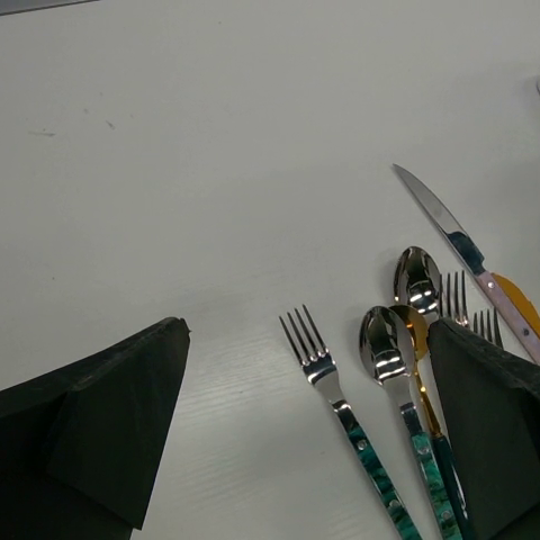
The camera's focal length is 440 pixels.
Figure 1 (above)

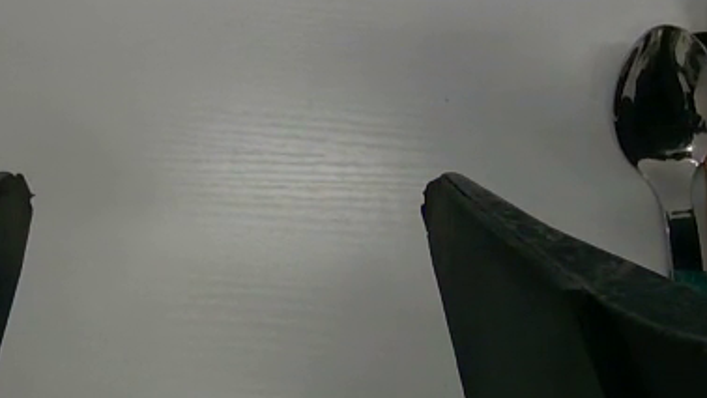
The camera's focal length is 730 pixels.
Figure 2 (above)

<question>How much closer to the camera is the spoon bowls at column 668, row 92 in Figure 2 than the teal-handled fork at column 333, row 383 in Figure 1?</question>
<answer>47 mm.</answer>
